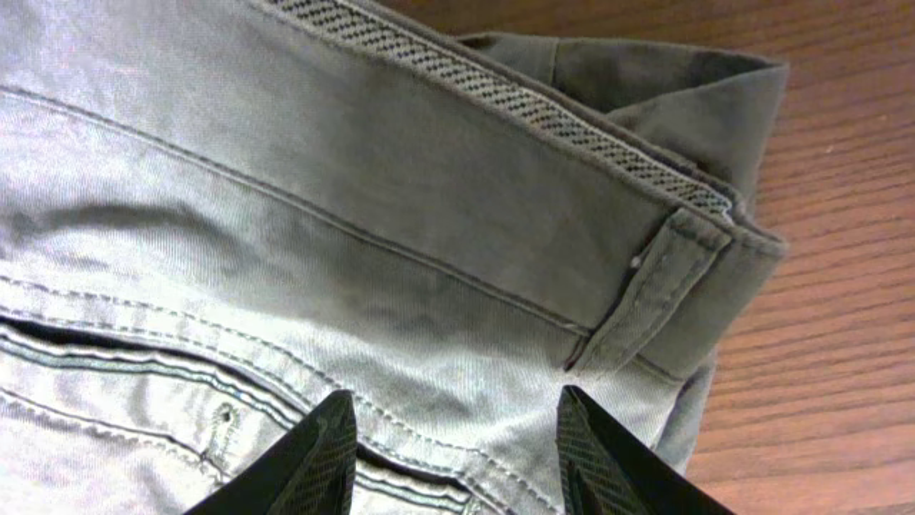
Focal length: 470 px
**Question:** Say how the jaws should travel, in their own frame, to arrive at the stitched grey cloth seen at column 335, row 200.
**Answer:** 35 millimetres left, 29 millimetres up and 59 millimetres forward.

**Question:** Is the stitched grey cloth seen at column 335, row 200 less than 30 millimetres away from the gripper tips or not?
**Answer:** No.

